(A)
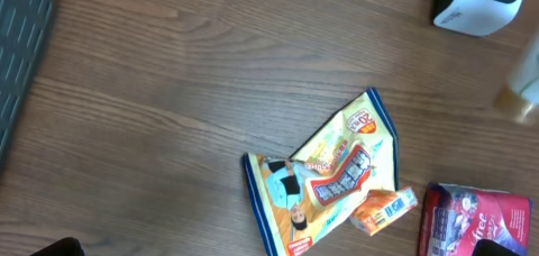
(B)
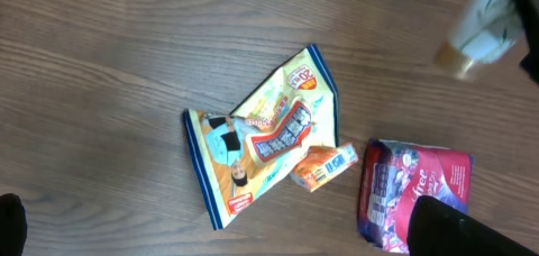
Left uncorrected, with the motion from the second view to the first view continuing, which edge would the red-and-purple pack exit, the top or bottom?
bottom
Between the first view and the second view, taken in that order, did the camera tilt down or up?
down
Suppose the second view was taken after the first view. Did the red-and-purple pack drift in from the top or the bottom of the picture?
the bottom
